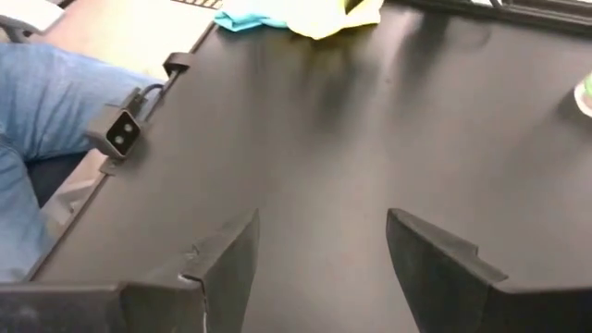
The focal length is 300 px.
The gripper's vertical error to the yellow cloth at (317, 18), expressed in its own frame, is 4.2 inches up.
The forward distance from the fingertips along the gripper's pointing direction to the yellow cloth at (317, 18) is 15.2 inches.
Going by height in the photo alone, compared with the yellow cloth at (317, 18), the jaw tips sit lower.
